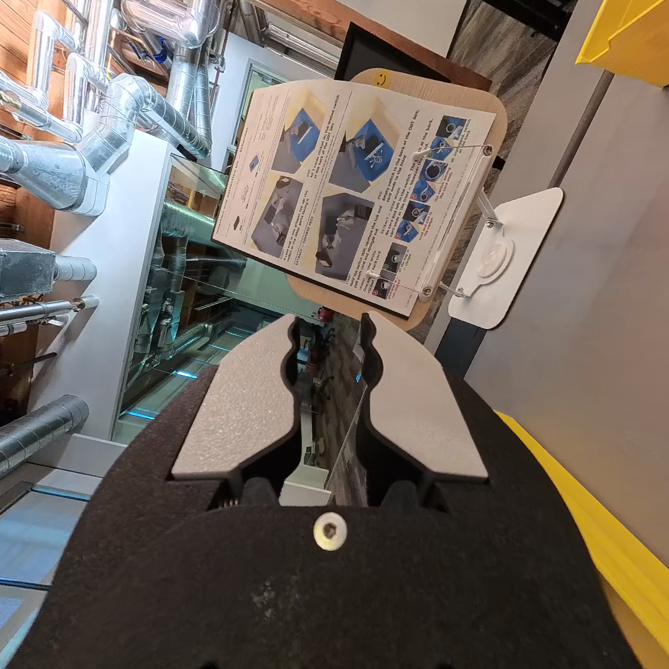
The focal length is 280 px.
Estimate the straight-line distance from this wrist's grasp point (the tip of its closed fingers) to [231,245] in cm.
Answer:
45.8

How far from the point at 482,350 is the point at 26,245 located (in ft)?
9.45

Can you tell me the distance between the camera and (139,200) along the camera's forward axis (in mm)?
2414

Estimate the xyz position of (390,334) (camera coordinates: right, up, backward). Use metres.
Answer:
(0.022, 0.000, -0.111)

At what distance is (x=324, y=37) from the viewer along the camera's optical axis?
7.779 ft

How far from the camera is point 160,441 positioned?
68 mm

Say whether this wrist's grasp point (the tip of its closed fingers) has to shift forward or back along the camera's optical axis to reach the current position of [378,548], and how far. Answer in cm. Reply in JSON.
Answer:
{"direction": "back", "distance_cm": 9.7}

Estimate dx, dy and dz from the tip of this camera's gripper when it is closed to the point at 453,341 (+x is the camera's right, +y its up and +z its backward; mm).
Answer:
(232, -22, -398)

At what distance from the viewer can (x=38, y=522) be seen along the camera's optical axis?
2362 millimetres

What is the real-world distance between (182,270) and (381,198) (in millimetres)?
4517

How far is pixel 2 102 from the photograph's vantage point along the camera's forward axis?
1.52 metres

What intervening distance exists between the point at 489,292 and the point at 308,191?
34.5 centimetres

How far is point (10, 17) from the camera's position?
1.94 m

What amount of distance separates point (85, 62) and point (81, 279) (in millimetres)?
1532

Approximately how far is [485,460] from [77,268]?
3156 millimetres

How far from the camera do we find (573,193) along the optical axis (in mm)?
387

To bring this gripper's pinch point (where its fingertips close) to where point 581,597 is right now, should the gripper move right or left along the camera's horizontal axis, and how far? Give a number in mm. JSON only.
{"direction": "right", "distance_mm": 41}

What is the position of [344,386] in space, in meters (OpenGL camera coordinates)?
(0.144, -0.760, -4.068)

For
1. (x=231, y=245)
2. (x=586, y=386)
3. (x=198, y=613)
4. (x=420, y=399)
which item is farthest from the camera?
(x=231, y=245)

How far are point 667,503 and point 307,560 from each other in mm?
320

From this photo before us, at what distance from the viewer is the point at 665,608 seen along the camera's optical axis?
15.5cm

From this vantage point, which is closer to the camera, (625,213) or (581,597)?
(581,597)

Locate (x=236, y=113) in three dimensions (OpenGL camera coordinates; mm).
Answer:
(-1209, 2719, -3447)

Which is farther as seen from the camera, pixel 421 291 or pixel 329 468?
pixel 329 468

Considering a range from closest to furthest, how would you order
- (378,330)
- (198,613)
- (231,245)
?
(198,613) → (378,330) → (231,245)

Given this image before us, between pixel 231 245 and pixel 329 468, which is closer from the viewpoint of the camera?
pixel 231 245

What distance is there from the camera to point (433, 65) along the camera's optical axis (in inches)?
93.13
